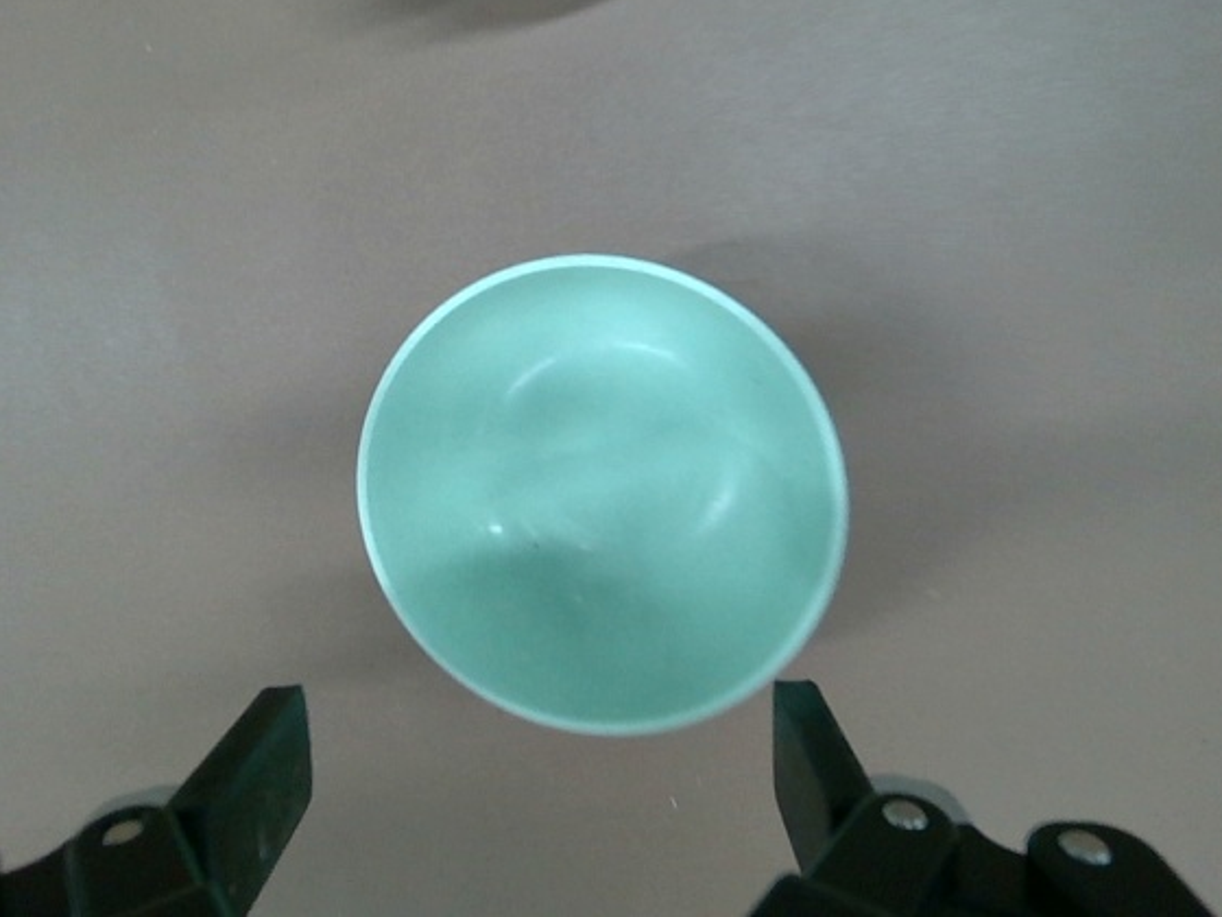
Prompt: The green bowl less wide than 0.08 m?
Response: nope

